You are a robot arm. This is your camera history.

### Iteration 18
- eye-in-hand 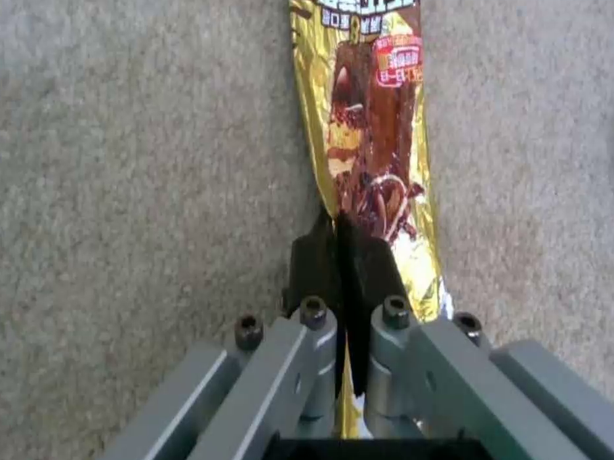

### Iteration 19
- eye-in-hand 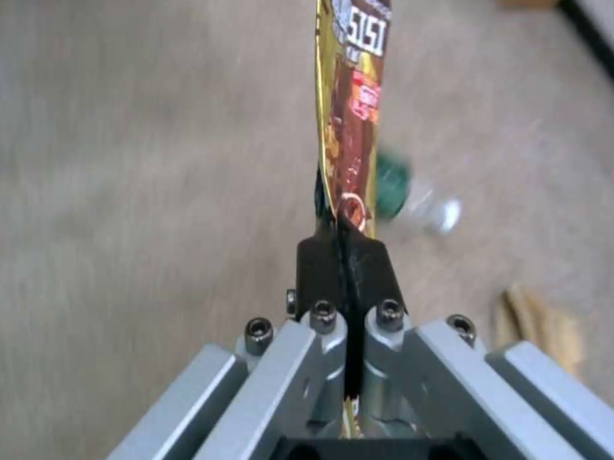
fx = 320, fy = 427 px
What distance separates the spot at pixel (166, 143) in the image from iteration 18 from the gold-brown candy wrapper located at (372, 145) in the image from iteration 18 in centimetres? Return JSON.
{"estimate_cm": 8.9}
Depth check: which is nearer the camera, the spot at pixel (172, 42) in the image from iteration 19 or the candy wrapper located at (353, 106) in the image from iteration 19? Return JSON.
{"estimate": "candy wrapper located at (353, 106) in the image from iteration 19"}
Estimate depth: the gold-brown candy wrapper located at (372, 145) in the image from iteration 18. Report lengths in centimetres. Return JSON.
{"estimate_cm": 14.8}
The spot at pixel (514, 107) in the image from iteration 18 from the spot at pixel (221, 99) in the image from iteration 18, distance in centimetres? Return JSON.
{"estimate_cm": 18.1}
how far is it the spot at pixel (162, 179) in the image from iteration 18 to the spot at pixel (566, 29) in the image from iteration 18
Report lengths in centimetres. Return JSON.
{"estimate_cm": 28.5}
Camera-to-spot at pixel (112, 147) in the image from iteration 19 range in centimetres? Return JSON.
{"estimate_cm": 37.2}
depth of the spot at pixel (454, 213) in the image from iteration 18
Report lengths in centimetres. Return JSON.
{"estimate_cm": 17.1}
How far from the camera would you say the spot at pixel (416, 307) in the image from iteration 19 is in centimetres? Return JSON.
{"estimate_cm": 43.2}
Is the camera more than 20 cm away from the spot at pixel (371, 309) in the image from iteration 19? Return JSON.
{"estimate": false}
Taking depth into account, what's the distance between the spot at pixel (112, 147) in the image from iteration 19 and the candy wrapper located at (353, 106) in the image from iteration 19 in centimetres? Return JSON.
{"estimate_cm": 33.8}
